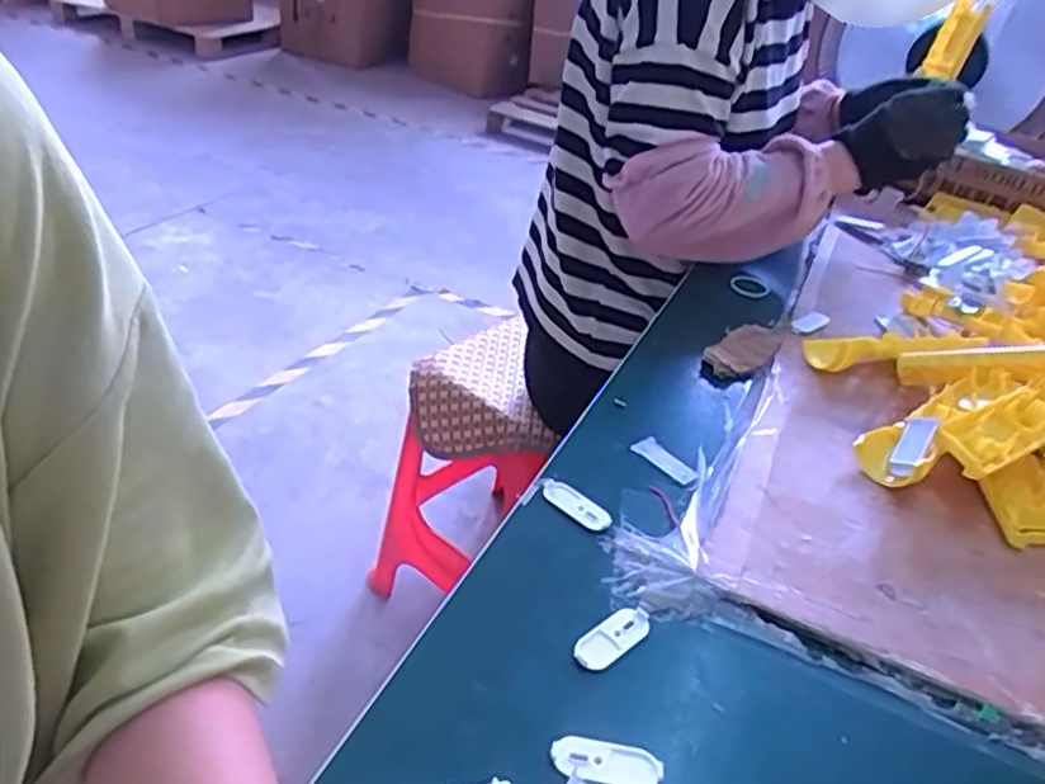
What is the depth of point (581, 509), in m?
0.50
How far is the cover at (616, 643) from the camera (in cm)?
42.3
